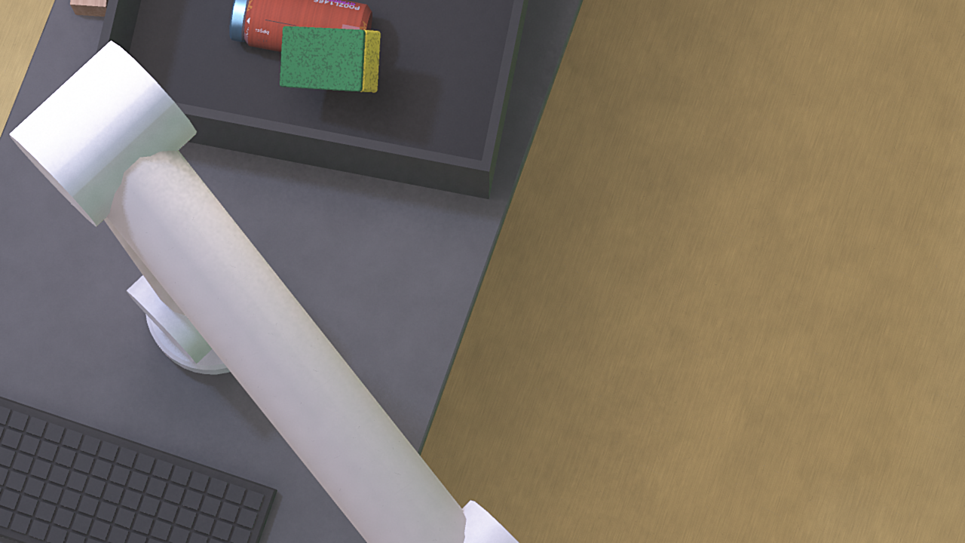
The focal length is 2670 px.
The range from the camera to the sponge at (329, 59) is 2.62 m.
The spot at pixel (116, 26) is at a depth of 2.63 m.
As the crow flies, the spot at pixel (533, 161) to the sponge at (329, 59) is 0.80 m.
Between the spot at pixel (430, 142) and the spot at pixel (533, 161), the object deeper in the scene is the spot at pixel (533, 161).
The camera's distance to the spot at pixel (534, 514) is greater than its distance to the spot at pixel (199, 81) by 0.57 m.
